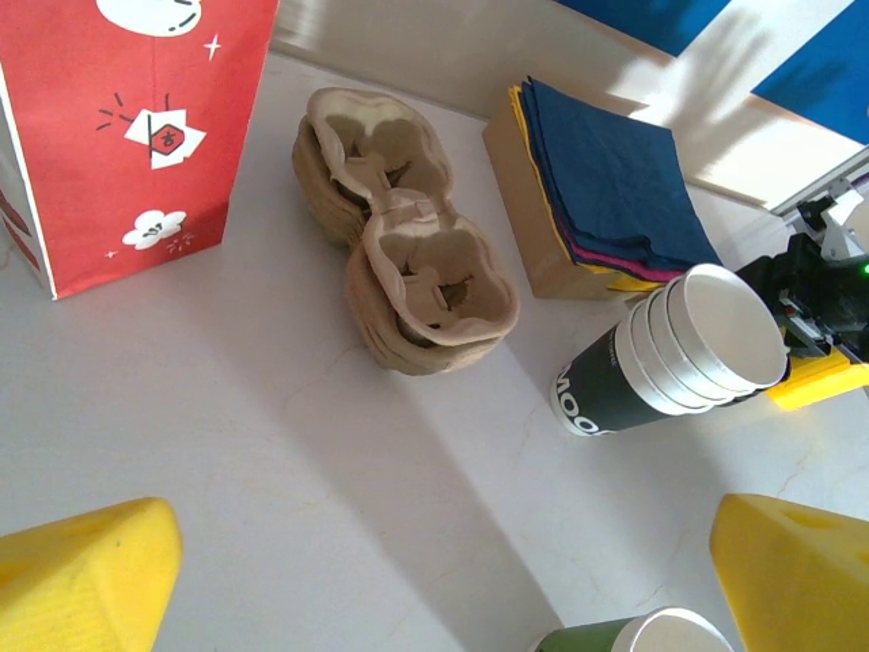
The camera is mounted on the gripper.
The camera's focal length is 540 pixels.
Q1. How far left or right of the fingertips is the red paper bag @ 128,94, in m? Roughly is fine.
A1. left by 0.13

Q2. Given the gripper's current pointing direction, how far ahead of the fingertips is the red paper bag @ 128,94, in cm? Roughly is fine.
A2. 17

